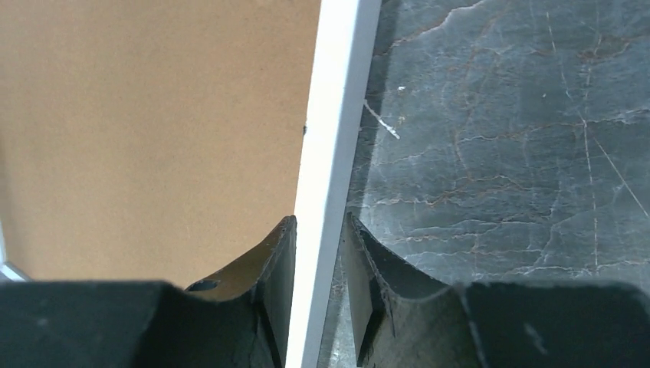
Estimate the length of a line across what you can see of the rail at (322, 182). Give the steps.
Actual size ≈ 2.7 cm
Opposite edges: (298, 179), (348, 186)
Apparent size = sqrt((348 - 298)^2 + (186 - 179)^2) = 50 px
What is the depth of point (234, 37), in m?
0.183
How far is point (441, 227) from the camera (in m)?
0.164
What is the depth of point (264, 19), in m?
0.172
